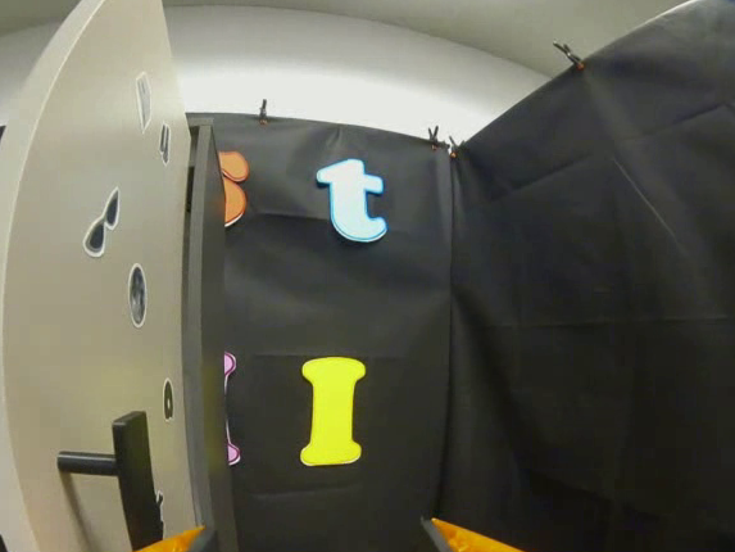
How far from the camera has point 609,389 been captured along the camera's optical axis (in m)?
0.640

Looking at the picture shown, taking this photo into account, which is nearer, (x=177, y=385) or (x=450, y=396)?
(x=177, y=385)

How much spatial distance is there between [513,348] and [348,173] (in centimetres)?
69.0

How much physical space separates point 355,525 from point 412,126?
1.427 meters

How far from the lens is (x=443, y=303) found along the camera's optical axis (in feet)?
3.871

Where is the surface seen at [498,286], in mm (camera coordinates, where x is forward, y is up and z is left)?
(1018, -22, -335)

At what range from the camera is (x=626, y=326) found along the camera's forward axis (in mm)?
636

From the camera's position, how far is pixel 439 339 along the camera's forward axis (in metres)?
1.148

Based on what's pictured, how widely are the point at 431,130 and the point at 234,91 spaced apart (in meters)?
0.665

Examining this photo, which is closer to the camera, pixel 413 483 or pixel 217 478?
pixel 217 478

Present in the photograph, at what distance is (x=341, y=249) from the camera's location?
3.579 feet

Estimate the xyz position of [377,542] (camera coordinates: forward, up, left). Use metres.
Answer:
(0.940, -0.845, -0.058)

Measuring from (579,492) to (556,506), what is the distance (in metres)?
0.082

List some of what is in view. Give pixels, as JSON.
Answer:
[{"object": "cabinet door", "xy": [63, 361]}, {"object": "handle", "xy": [121, 466]}]

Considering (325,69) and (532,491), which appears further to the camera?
(325,69)

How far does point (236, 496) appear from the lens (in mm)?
828

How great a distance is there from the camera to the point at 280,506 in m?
0.865

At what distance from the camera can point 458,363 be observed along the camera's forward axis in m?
1.109
